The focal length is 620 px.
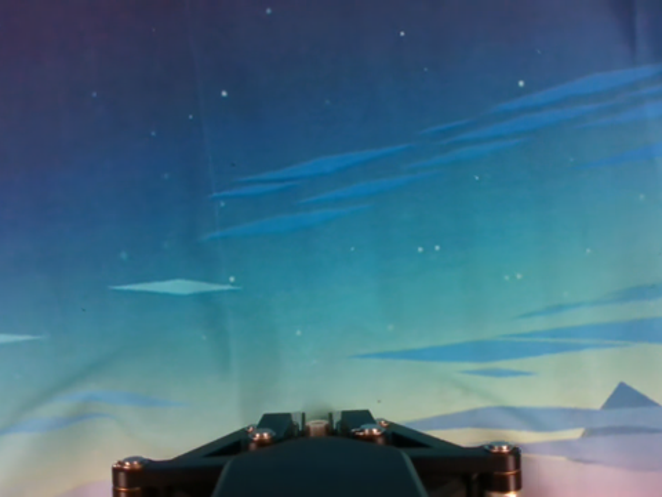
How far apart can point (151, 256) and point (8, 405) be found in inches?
3.84

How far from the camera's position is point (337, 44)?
1.009 ft

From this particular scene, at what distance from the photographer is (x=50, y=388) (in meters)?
0.297

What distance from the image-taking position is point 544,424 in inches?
12.05

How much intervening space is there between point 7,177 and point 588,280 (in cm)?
28.7

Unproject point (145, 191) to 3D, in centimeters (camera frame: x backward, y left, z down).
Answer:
(-30.2, 9.0, -2.8)

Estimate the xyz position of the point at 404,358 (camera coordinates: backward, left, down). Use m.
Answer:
(-0.305, -0.036, 0.054)

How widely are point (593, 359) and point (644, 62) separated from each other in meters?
0.149

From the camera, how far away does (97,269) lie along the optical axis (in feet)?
0.985

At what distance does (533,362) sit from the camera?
307mm

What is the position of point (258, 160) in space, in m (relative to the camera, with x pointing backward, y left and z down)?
(-0.305, 0.035, -0.043)

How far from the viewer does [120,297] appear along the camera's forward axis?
0.985 ft

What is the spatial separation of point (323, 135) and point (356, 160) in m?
0.020

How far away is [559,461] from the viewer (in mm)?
306

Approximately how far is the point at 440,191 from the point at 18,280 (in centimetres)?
20.9

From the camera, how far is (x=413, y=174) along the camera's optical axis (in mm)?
308

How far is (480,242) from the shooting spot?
1.011ft
